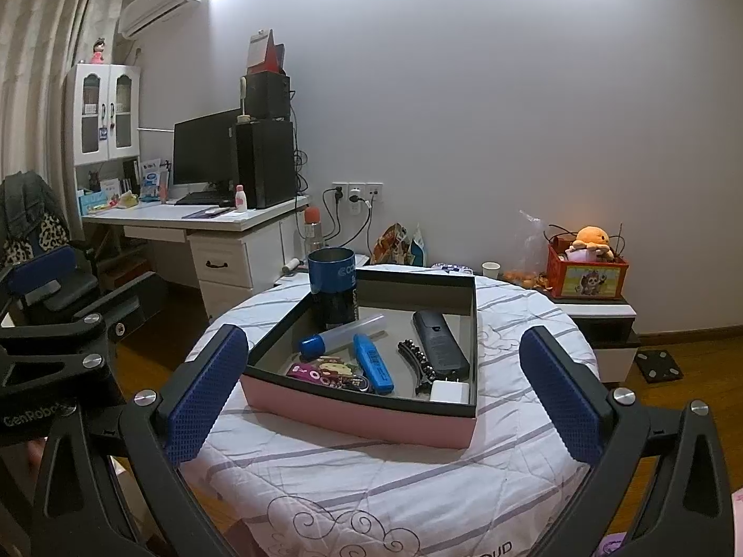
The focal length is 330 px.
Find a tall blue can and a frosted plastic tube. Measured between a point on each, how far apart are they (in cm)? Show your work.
Tall blue can: pixel (330, 266), depth ≈ 39.4 cm
Frosted plastic tube: pixel (336, 337), depth ≈ 38.6 cm
Offset across the image ≈ 8.8 cm
Depth offset = 39.4 - 38.6 = 0.8 cm
Total distance = sqrt(offset across the image^2 + depth offset^2) = sqrt(8.8^2 + 0.8^2) = 8.8 cm
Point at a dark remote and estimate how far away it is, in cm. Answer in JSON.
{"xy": [441, 349], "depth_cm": 36.7}
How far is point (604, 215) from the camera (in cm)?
115.6
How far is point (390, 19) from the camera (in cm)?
118.3
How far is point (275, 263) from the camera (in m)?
1.25
